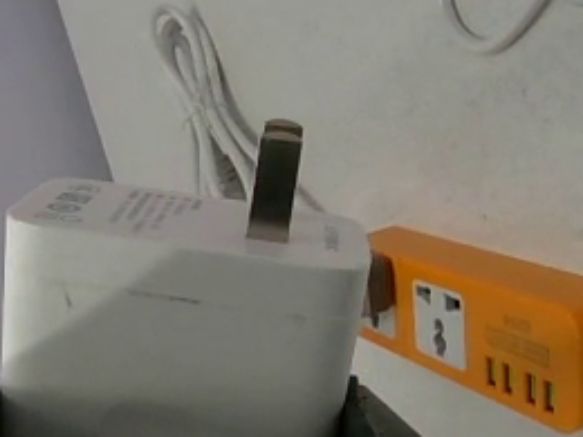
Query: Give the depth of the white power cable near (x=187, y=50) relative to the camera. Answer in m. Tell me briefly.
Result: Roughly 0.603 metres from the viewpoint.
